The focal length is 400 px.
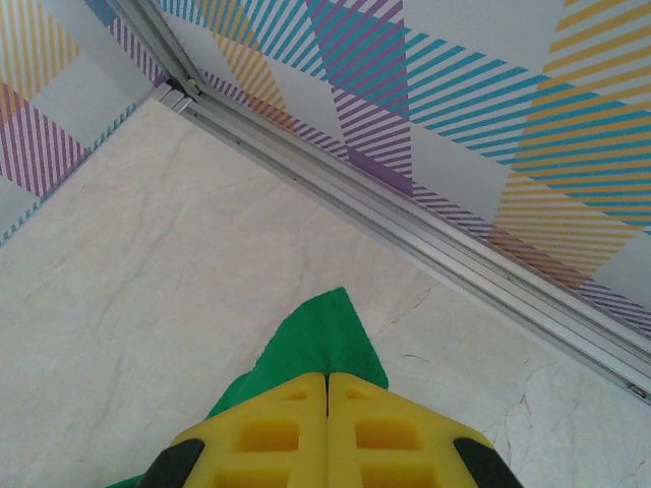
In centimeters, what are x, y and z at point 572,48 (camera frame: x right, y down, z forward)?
(11.9, -9.3, 18.7)

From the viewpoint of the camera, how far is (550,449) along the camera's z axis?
10.81 inches

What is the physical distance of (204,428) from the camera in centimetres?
6.7

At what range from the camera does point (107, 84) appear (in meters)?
0.51

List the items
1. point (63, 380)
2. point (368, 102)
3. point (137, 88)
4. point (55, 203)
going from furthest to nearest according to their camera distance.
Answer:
point (137, 88)
point (55, 203)
point (63, 380)
point (368, 102)

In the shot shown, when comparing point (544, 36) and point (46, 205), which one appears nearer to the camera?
point (544, 36)

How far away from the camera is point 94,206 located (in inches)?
18.58

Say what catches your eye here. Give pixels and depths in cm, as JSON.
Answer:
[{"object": "metal rail", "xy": [426, 234], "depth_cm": 38.3}]

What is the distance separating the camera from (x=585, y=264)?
0.32 meters

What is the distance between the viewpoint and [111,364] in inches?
15.12

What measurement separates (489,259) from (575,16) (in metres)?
0.23

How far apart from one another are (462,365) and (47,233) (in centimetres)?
48.0

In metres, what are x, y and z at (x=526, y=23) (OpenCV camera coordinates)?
(0.100, -0.108, 0.192)

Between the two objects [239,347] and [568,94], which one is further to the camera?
[239,347]

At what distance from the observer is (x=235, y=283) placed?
1.267ft

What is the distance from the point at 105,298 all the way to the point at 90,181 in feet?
0.54

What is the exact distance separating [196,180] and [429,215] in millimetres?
258

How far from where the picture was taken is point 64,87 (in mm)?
474
